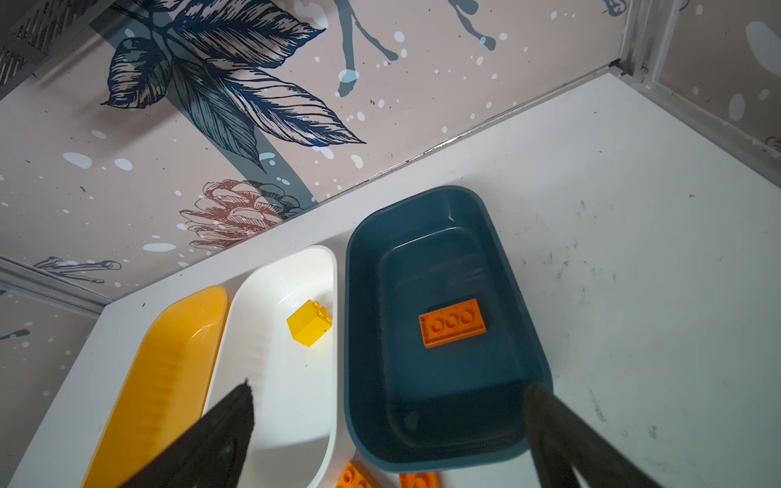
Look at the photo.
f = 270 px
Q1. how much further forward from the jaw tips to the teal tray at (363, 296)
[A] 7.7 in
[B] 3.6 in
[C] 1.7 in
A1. A

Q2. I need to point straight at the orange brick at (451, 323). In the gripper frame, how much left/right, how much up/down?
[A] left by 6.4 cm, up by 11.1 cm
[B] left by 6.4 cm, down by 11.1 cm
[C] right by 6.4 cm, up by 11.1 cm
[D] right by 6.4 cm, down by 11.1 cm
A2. D

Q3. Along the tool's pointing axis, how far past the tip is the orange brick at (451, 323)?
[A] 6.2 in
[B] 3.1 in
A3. A

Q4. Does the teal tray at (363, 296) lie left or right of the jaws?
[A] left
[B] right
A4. A

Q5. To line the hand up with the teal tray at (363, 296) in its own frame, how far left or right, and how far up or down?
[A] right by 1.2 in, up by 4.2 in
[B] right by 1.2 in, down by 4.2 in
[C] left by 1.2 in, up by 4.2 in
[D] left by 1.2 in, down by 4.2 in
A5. D

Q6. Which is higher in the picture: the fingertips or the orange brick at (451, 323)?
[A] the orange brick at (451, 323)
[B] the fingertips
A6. A

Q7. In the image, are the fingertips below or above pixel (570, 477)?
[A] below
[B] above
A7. B

